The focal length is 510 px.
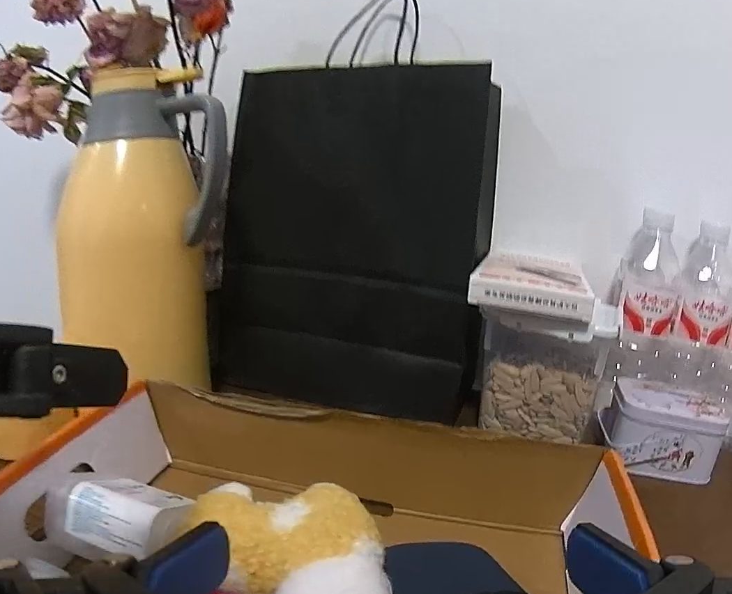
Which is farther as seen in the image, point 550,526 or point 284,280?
point 284,280

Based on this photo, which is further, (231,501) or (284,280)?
(284,280)

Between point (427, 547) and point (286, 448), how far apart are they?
126 millimetres

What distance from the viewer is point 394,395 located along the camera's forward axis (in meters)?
0.465

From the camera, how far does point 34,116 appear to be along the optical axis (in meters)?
0.435

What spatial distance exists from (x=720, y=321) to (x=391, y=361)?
32.1 cm

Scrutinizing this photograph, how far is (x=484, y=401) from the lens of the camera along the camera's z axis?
1.440 feet

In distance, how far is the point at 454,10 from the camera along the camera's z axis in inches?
19.51

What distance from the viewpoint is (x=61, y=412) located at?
0.381 metres

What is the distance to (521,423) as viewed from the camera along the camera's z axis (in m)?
0.421

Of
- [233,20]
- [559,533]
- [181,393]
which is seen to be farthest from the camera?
[233,20]

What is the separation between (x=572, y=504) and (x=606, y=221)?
1.013 feet

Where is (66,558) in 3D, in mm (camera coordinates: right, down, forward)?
(-178, 140, 236)

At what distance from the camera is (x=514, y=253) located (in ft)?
1.724

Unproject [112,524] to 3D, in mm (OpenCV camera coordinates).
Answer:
(-128, 105, 216)

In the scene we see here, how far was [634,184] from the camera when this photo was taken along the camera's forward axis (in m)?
0.469

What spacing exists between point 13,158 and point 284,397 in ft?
2.381

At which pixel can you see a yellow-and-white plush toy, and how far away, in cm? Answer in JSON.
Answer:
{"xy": [316, 553], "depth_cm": 19.8}
